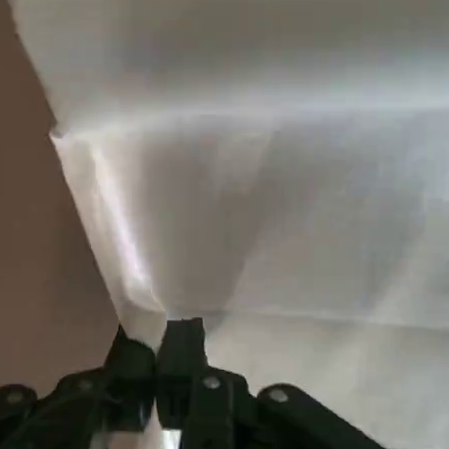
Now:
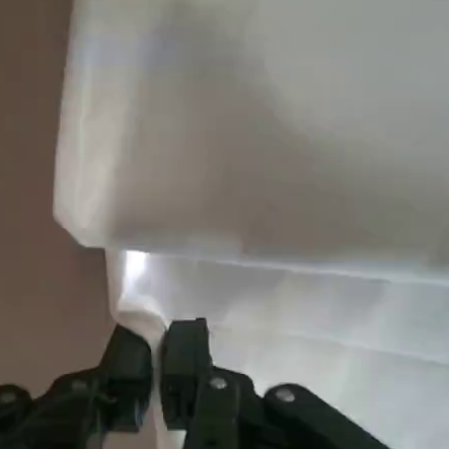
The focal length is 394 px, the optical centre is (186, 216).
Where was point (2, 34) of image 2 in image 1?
out of view
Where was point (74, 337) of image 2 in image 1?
[15, 258]
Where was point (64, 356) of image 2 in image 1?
[3, 287]
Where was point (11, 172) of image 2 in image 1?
out of view
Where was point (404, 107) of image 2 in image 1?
out of view
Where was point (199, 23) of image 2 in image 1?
out of view
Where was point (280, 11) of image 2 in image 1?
out of view
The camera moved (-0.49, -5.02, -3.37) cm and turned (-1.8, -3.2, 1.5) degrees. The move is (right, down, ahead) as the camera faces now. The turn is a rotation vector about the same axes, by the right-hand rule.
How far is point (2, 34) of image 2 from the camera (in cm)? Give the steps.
Same point in image 1: out of view, so can't triangulate
Depth ≈ 13.4 cm
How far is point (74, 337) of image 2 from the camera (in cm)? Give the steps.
Same point in image 1: (15, 258)
Lens distortion: small
Corrected for the turn = (15, 258) rotated by (1.8, 3.2, -1.5) degrees = (42, 249)
Parallax in y = 249 - 337 = -88 px
Pixels from centre = 249 - 216 = 33 px
Depth = (focal length * move down - pixels from centre * move ahead) / parallax = (394 * (-5.02) - 33 * (-3.37)) / (-88) = (-1977.88 - (-111.21)) / (-88) = -1866.67 / (-88) = 21.2 cm
